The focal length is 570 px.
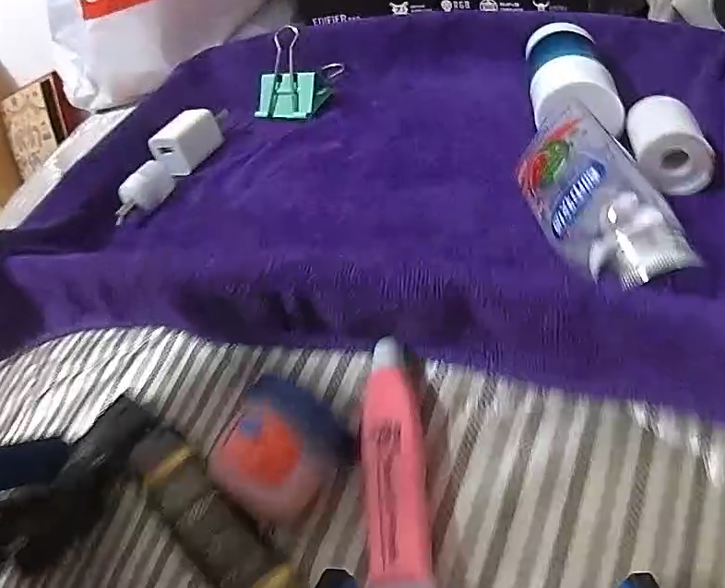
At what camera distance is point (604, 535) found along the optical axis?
11.9 cm

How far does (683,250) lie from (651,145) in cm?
6.7

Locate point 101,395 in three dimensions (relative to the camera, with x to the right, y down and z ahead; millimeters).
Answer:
(-107, 34, 211)

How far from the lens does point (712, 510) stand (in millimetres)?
114

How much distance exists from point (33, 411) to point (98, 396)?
0.143 feet

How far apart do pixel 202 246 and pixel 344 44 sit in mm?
158

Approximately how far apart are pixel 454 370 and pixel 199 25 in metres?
0.356

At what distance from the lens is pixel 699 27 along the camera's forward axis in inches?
8.95

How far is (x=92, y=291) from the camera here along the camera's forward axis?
222 millimetres

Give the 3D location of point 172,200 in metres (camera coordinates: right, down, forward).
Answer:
(-0.101, -0.053, 0.287)

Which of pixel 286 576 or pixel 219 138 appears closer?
pixel 286 576

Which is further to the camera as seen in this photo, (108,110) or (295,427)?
(108,110)

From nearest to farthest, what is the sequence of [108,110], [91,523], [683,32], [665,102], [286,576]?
[286,576] → [91,523] → [665,102] → [683,32] → [108,110]

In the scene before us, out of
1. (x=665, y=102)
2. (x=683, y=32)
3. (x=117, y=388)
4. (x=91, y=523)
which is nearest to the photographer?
(x=91, y=523)

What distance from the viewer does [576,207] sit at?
0.161 metres

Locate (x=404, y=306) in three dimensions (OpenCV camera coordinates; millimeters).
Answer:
(11, 3, 153)

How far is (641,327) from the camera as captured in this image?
0.397 feet

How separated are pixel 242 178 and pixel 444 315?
16.6 centimetres

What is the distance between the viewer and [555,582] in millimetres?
115

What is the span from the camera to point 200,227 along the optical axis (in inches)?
10.18

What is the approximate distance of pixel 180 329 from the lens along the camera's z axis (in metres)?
0.213

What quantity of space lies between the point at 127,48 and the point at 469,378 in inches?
15.46

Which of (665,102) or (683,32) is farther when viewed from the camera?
(683,32)
